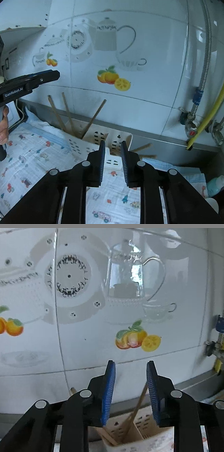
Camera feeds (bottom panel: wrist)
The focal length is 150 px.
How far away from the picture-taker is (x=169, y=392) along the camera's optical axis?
7.9 cm

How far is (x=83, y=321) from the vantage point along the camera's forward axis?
0.793 feet

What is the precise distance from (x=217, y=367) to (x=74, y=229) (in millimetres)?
539

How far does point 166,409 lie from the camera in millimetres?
68

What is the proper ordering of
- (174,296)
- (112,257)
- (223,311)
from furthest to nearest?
(223,311) → (174,296) → (112,257)

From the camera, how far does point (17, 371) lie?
23.7 cm

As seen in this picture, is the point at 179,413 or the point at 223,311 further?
the point at 223,311

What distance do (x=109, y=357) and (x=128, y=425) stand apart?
0.142 m

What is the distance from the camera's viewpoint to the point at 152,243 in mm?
221

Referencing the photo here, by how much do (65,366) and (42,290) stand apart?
0.446ft

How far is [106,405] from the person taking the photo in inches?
3.29

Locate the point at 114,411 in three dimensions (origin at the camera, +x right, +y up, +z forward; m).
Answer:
(0.003, -0.160, 0.308)

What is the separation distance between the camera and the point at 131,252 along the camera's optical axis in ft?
0.720

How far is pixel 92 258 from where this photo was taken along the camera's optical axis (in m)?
0.207

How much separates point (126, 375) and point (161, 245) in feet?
0.882

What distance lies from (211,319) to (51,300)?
0.379m

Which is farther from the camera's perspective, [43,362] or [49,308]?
[43,362]

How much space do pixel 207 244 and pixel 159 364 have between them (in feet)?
1.039

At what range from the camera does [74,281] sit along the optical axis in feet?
0.702

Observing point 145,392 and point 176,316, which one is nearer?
point 145,392

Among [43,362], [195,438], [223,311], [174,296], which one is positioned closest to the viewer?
[195,438]

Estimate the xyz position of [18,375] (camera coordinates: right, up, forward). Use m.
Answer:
(-0.180, -0.071, 0.241)

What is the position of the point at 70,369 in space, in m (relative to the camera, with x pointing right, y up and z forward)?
(-0.076, -0.056, 0.267)
